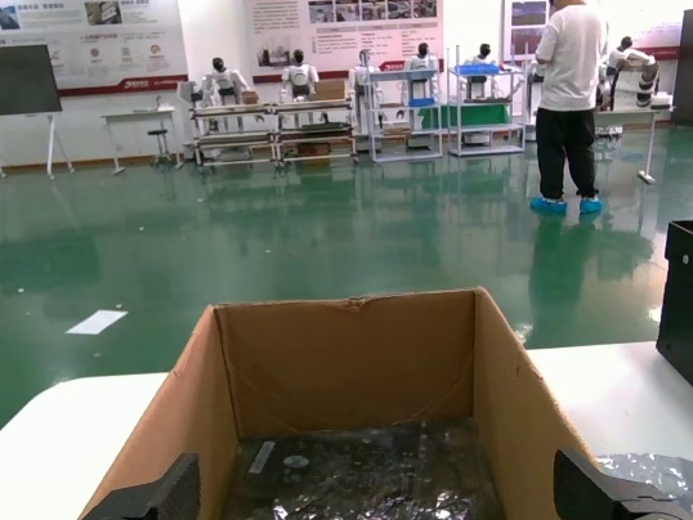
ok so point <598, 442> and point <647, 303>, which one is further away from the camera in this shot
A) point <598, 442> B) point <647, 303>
B
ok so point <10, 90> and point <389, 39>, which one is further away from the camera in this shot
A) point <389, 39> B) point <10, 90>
A
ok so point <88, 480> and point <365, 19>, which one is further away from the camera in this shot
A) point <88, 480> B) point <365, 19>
B
